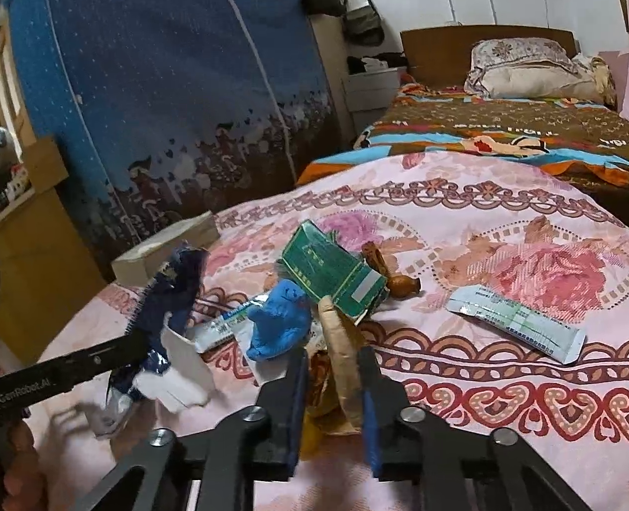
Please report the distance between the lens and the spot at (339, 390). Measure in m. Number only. 0.100
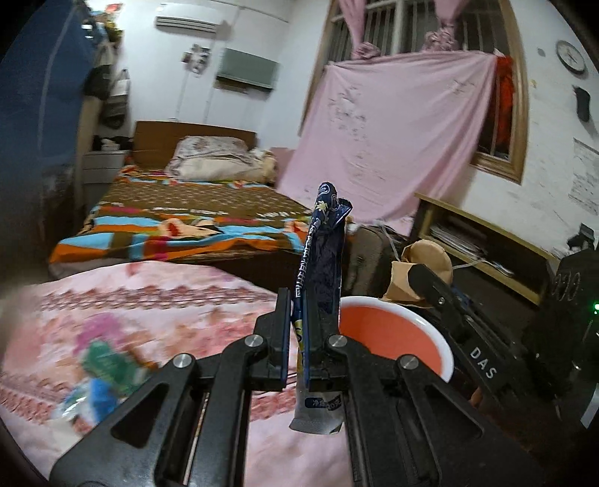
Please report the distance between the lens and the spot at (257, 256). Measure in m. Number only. 0.757
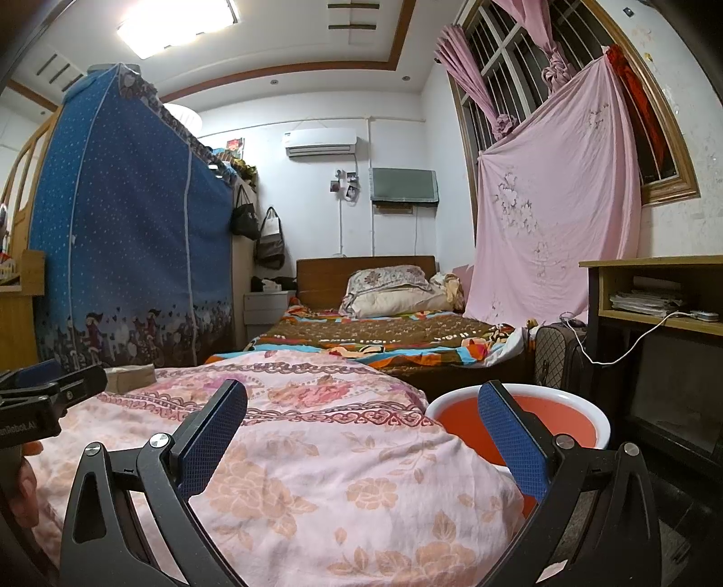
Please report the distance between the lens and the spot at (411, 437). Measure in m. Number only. 0.226
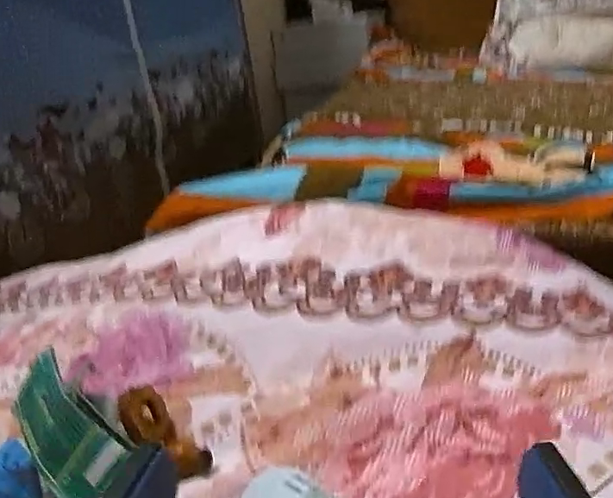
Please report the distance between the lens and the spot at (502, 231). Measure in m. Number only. 0.293
